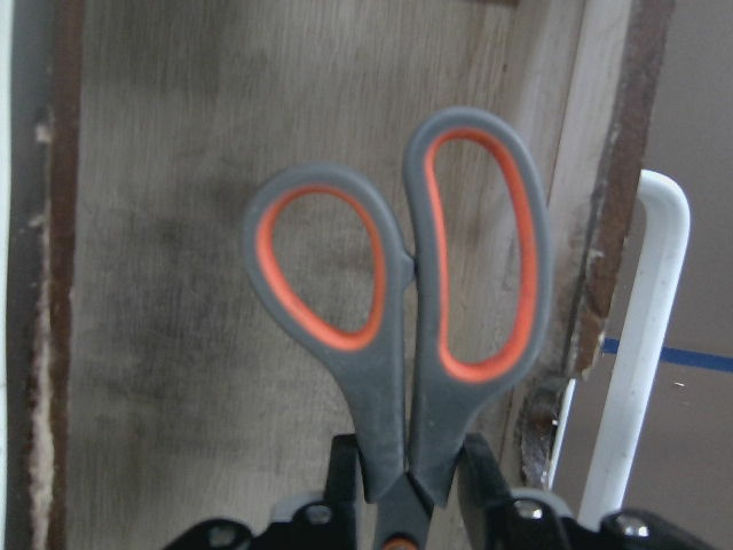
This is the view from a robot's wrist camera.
Q1. Please estimate the fingertips' distance from the scissors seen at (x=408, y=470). Give it in centimeters.
A1. 1.5cm.

